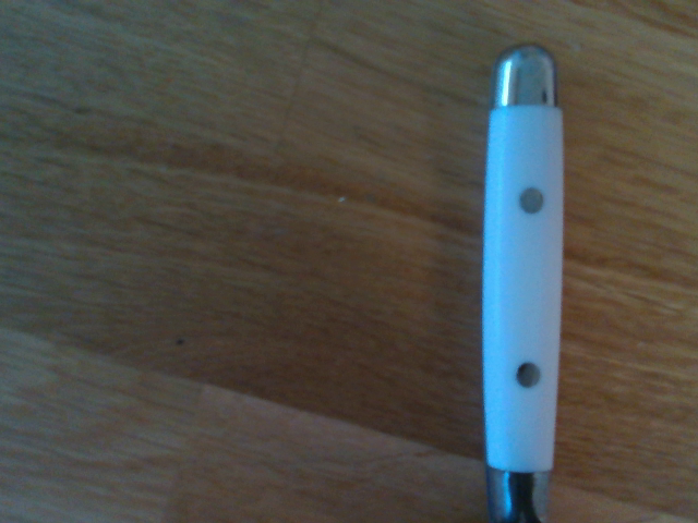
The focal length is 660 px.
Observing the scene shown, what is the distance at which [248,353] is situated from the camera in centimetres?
14.5

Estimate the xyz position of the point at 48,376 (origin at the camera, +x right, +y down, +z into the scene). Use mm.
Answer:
(-65, 26, 144)

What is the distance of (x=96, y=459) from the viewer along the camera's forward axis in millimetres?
144

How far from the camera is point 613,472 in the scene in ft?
0.481

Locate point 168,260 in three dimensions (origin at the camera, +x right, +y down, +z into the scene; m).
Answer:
(-0.040, 0.001, 0.144)

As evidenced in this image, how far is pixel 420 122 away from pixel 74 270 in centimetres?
8.2

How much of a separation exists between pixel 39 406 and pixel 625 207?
5.30 inches

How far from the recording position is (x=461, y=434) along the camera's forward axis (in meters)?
0.146

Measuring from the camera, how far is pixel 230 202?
145mm

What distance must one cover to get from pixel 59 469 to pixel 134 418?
19mm

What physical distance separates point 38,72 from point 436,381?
4.31 inches

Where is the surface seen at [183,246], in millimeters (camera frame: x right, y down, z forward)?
(-36, -2, 145)

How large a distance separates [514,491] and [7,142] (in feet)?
0.425

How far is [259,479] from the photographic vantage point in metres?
0.145

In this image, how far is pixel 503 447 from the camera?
0.133 meters

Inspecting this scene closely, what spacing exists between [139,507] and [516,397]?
3.29 inches

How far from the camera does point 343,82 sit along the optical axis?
0.146m

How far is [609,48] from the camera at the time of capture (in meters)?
0.147
